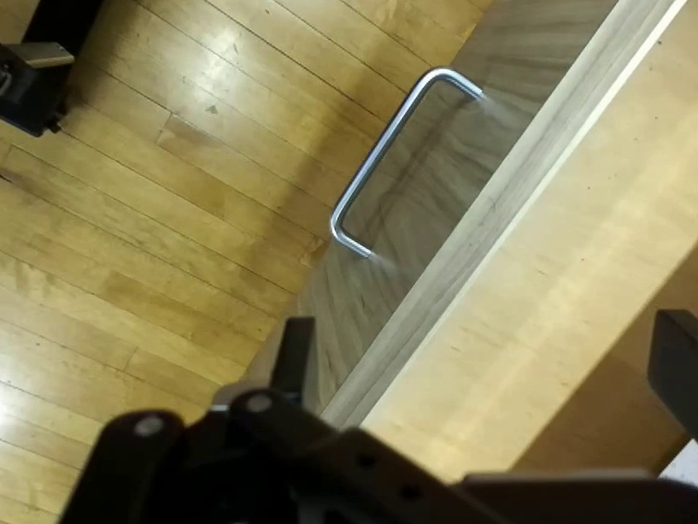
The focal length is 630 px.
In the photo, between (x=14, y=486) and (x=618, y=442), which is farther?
(x=14, y=486)

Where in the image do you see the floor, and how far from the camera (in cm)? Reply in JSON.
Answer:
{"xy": [70, 309], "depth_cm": 110.0}

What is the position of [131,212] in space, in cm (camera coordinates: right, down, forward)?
(-35.9, -8.2, 105.0)

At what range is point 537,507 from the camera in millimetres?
90

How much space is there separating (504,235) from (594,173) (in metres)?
0.154

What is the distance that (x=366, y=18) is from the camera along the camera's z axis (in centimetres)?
99.4

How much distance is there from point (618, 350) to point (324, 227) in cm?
73.0

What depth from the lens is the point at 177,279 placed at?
3.626 feet

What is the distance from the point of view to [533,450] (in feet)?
1.459

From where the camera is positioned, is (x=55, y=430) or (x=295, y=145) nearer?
(x=295, y=145)

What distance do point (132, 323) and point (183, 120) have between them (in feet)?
1.227

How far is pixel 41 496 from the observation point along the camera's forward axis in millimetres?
1248

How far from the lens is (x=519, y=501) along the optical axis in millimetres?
91

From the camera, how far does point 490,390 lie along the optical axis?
425 millimetres

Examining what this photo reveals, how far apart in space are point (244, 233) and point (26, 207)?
1.140ft

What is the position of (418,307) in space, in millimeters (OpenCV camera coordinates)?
(30, 20, 268)

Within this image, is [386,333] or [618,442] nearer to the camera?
[386,333]

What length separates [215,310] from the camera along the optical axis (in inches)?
44.84
